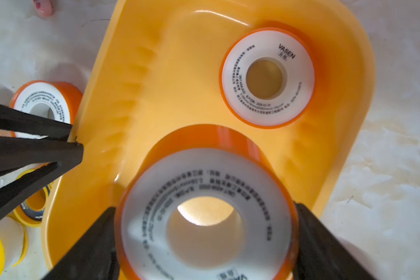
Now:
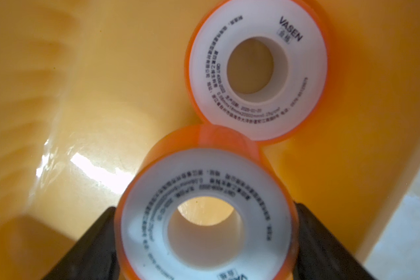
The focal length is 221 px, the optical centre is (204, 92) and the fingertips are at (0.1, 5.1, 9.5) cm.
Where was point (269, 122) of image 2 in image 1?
[276, 113]
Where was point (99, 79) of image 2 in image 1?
[166, 89]
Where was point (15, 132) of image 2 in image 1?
[117, 121]
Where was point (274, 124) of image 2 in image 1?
[280, 114]
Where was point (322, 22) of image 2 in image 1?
[308, 46]
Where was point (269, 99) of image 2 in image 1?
[275, 97]
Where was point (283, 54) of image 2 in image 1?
[283, 67]
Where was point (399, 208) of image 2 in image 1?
[402, 197]
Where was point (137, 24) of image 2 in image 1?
[190, 54]
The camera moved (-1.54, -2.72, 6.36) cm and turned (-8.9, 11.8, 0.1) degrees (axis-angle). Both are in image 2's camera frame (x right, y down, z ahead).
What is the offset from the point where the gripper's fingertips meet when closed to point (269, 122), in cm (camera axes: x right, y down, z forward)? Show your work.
Same point in image 1: (276, 113)
Lens distortion: small
Corrected for the turn = (276, 113) rotated by (8.9, -11.8, -0.1) degrees = (228, 78)
Shift in y = 78 - 122 = -44 px
Pixels from centre = 78 - 92 = -14 px
Depth = (focal length · move down - pixels from centre · move ahead) / shift = (221 · (-2.72) - (-14) · 6.36) / (-44) = (-601.12 - (-89.04)) / (-44) = -512.08 / (-44) = 11.6 cm
Right of the camera ≈ 3.4 cm
Down from the camera ≈ 1.4 cm
From the fingertips = (right, down, depth) - fingertips = (3.4, 1.4, 11.6) - (0.1, 5.1, 9.5) = (3.3, -3.7, 2.1) cm
If I closed now, would that point be between the fingertips? no
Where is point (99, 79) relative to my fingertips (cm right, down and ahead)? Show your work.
Same point in image 1: (166, 89)
Lens distortion: small
Corrected for the turn = (166, 89) rotated by (8.9, -11.8, -0.1) degrees = (116, 53)
Shift in y = 53 - 79 = -26 px
Pixels from centre = 53 - 92 = -39 px
Depth = (focal length · move down - pixels from centre · move ahead) / shift = (221 · (-2.72) - (-39) · 6.36) / (-26) = (-601.12 - (-248.04)) / (-26) = -353.08 / (-26) = 13.6 cm
Right of the camera = (x - centre x) · depth / focal length = (99 - 204) · 13.6 / 221 = -6.5 cm
Down from the camera = (y - centre y) · depth / focal length = (79 - 92) · 13.6 / 221 = -0.8 cm
From the fingertips = (right, down, depth) - fingertips = (-6.5, -0.8, 13.6) - (0.1, 5.1, 9.5) = (-6.6, -5.9, 4.1) cm
If I closed now, would that point be between the fingertips? no
